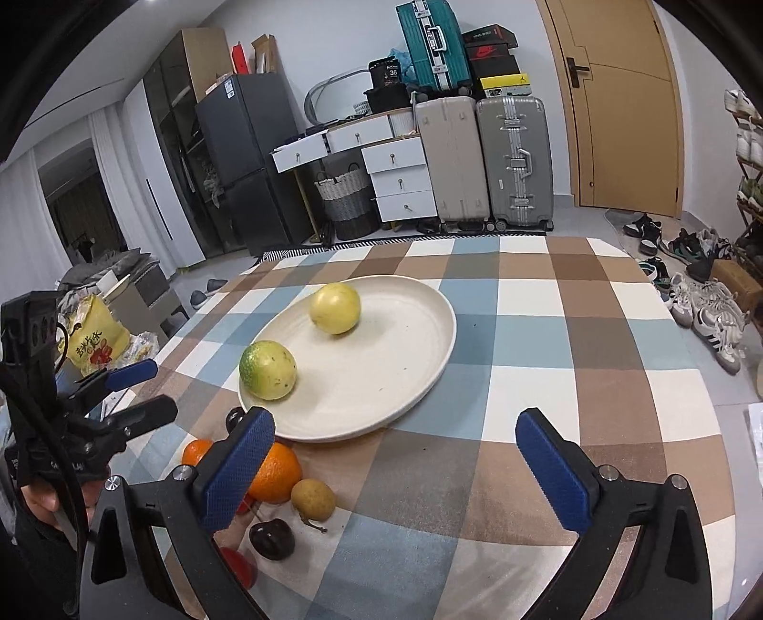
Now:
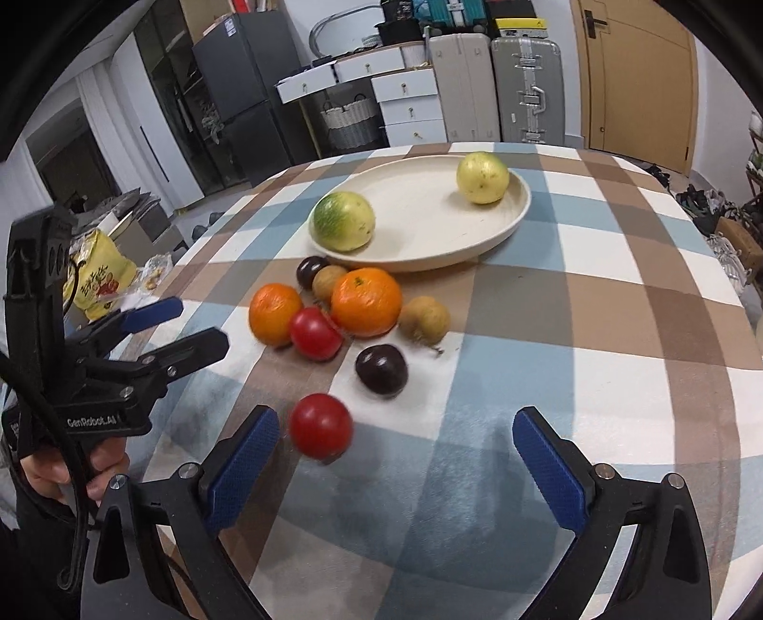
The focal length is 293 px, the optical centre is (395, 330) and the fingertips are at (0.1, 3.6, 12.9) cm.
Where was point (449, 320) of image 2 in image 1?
[334, 502]
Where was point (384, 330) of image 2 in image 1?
[280, 502]
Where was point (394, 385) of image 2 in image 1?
[280, 554]
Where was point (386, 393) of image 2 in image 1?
[273, 557]
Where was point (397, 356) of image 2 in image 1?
[285, 530]
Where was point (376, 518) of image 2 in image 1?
out of view
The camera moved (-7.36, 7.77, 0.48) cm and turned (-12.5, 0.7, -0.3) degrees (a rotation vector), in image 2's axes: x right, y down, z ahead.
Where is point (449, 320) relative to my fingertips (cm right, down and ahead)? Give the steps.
Match in image 1: (334, 502)
Lens distortion: too large to triangulate
Depth: about 17.0 cm
Right of the camera = (x - centre x) * depth / focal length = (449 - 395) * 17.0 / 293 = 3.1 cm
Down from the camera = (y - centre y) * depth / focal length = (320 - 330) * 17.0 / 293 = -0.6 cm
Offset = (right, down, depth) - fingertips = (3.1, -0.6, 17.0) - (0.1, 3.6, 12.9) = (3.0, -4.2, 4.1) cm
Between the fingers? no
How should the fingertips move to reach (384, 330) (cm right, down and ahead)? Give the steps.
Match in image 1: (280, 502)
Lens distortion: too large to triangulate
Depth: about 18.1 cm
Right of the camera = (x - centre x) * depth / focal length = (384 - 395) * 18.1 / 293 = -0.7 cm
Down from the camera = (y - centre y) * depth / focal length = (330 - 330) * 18.1 / 293 = 0.0 cm
Offset = (right, down, depth) - fingertips = (-0.7, 0.0, 18.1) - (0.1, 3.6, 12.9) = (-0.8, -3.6, 5.2) cm
Between the fingers? no
